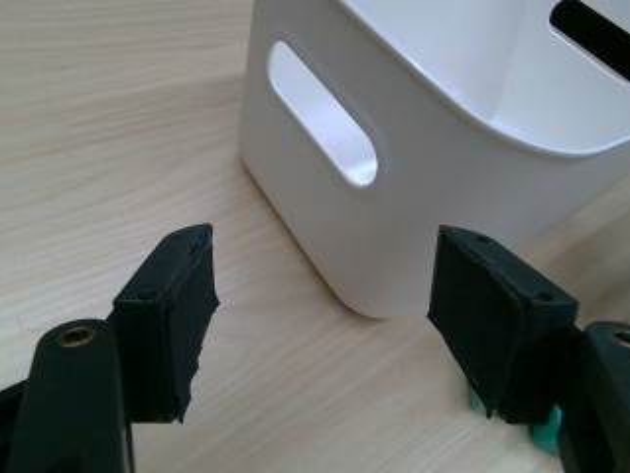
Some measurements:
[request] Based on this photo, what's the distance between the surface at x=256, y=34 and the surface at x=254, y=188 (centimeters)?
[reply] approx 10.1 cm
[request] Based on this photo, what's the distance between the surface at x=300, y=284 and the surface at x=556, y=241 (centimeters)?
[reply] approx 21.0 cm
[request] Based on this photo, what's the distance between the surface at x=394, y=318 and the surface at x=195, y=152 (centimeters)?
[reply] approx 17.1 cm
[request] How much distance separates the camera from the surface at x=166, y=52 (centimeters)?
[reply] 34.4 cm or so.
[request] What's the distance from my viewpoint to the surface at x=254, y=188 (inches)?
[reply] The depth is 11.2 in.
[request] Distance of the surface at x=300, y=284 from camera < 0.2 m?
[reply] no
